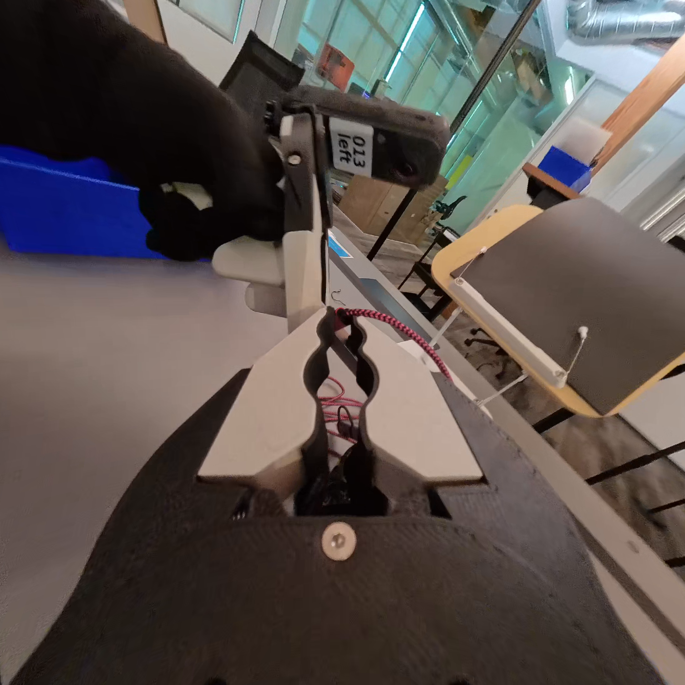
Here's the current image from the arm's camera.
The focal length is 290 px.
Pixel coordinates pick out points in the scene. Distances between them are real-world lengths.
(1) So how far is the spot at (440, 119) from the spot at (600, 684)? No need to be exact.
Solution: 23 centimeters.
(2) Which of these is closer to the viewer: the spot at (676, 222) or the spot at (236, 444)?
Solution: The spot at (236, 444).
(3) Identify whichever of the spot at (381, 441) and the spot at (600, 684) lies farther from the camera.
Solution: The spot at (381, 441).
